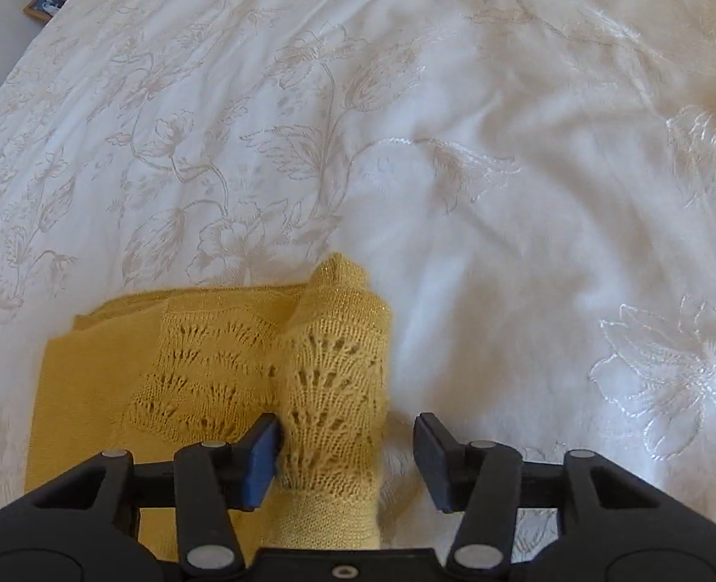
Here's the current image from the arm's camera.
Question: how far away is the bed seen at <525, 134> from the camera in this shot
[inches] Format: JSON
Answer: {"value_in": 7}

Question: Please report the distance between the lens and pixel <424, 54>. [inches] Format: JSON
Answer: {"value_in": 9}

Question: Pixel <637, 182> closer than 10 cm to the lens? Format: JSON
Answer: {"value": false}

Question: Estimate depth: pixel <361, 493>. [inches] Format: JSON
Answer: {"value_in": 5}

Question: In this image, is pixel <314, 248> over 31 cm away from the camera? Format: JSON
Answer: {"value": false}

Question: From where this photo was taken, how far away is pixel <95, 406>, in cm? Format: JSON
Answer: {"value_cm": 18}

